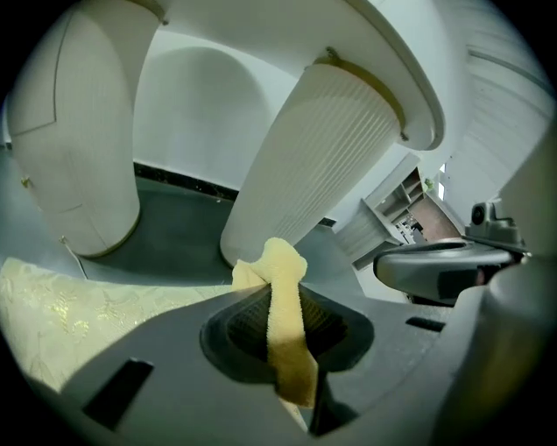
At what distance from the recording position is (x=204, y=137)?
0.510 meters

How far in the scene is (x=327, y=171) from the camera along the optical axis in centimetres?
24.7

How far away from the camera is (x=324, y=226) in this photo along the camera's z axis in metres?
1.265

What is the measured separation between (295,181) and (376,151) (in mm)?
185

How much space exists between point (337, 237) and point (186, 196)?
131.6cm

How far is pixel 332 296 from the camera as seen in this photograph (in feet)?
0.228

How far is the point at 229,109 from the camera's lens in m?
0.451

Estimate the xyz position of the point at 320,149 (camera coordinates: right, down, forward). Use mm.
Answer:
(78, -138, 223)

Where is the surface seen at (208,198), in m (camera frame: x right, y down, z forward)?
(-0.416, -0.146, 0.730)

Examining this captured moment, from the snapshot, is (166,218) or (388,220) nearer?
(166,218)

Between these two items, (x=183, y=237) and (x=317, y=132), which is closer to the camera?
(x=317, y=132)

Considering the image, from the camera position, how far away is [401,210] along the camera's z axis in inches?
48.44

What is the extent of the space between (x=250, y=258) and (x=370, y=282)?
6.081ft

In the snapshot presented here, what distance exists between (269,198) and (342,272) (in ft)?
3.114

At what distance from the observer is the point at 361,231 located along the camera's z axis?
1.118 metres

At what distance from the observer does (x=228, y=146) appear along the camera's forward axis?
578 millimetres

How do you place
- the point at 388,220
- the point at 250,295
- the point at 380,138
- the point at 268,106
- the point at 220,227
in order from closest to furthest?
1. the point at 250,295
2. the point at 380,138
3. the point at 268,106
4. the point at 220,227
5. the point at 388,220
